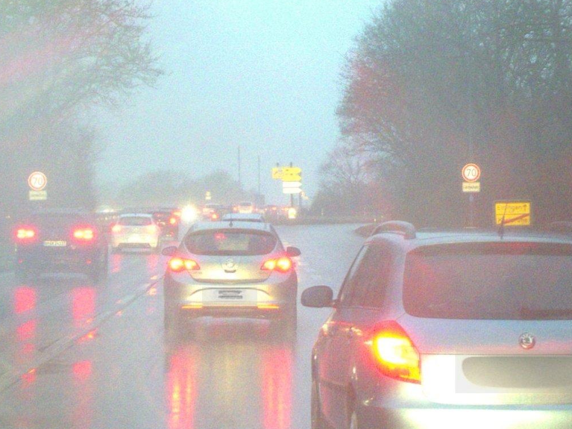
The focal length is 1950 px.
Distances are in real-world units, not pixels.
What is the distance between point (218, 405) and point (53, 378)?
26.3 metres

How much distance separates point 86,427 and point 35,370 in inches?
77.9

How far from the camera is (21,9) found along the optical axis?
55.7 m

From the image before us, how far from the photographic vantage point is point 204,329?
2476 cm

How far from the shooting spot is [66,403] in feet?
166

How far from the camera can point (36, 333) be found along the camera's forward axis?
166ft

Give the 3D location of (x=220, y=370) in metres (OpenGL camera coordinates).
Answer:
(-0.84, -1.97, -24.81)

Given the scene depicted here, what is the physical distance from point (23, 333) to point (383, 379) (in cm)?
4205

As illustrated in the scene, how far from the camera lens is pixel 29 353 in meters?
50.6

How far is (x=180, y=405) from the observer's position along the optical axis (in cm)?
2473

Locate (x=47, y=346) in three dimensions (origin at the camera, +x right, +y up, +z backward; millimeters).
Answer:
(-6209, -3411, -50727)

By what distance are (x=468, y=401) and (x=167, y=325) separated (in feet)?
51.5

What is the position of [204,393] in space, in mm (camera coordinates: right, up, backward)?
(-1042, -2269, -24827)

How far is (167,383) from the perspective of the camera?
2487 cm

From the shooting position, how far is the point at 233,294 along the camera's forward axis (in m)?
24.8

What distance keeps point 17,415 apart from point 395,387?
138 feet

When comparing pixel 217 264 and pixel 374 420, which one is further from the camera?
pixel 217 264

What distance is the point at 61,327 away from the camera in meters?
50.8

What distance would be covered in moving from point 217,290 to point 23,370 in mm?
26576
